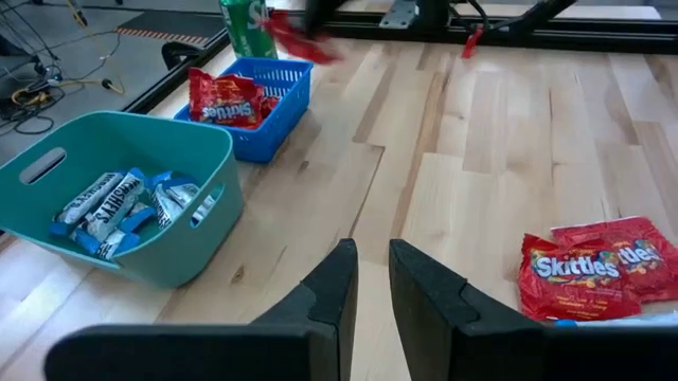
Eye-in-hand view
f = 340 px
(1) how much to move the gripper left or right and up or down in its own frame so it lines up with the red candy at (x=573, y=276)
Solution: 16.1 cm to the right / 8.9 cm down.
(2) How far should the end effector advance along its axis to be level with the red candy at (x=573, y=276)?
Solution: 12.0 cm.
